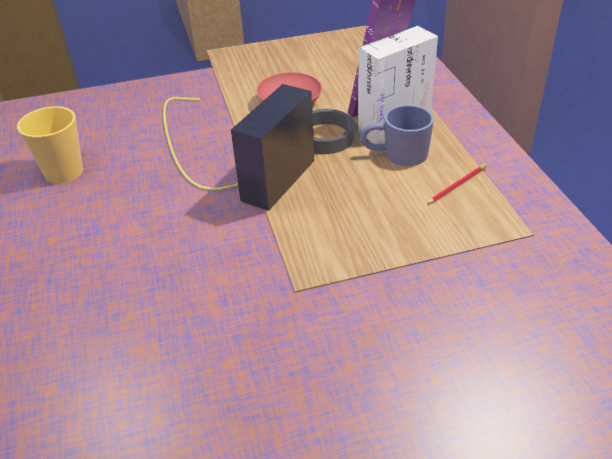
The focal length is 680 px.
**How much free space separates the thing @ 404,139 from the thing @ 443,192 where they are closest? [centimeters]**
about 7cm

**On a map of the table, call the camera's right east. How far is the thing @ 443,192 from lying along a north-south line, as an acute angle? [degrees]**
about 51 degrees

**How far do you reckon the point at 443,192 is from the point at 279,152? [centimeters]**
about 24cm

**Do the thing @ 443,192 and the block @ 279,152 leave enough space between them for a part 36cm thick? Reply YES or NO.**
NO

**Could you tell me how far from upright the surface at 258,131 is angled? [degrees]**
about 89 degrees

